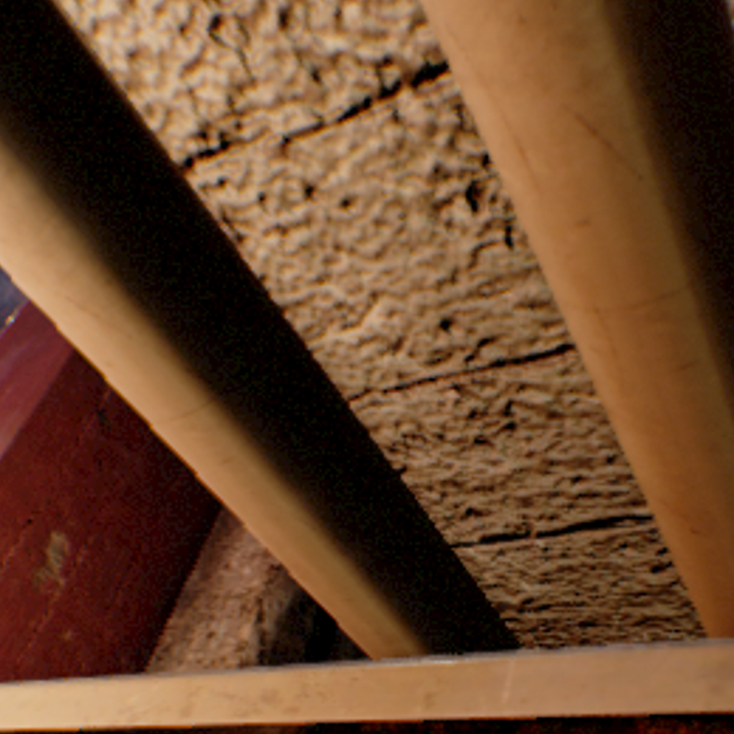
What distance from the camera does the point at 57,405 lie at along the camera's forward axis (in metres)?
2.85

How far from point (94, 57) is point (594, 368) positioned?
545mm

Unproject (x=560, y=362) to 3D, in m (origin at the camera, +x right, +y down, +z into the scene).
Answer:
(0.28, 0.00, 1.33)

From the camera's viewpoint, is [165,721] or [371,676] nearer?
[371,676]

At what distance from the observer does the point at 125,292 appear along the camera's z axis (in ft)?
3.14

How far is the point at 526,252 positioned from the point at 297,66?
0.35m

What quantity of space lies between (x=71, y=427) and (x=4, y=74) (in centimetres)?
213

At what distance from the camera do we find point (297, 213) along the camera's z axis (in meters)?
1.29

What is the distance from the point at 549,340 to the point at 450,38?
66 centimetres

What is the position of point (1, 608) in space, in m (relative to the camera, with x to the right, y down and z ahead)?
(-1.00, 0.68, 2.50)

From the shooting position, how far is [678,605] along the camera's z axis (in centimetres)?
162

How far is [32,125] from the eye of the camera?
2.91 feet

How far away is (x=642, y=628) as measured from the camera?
5.58ft

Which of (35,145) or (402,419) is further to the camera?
(402,419)

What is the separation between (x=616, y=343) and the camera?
2.65ft

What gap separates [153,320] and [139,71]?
0.39 m

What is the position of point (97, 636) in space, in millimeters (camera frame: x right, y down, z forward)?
(-816, 833, 2725)

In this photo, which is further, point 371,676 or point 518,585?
point 518,585

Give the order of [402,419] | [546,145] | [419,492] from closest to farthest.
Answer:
[546,145], [402,419], [419,492]

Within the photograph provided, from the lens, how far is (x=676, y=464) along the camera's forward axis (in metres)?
0.88

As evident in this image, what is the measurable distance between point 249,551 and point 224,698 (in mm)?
2113

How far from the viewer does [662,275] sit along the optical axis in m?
0.75

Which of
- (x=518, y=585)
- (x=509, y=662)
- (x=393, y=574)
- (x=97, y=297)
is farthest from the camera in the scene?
(x=518, y=585)
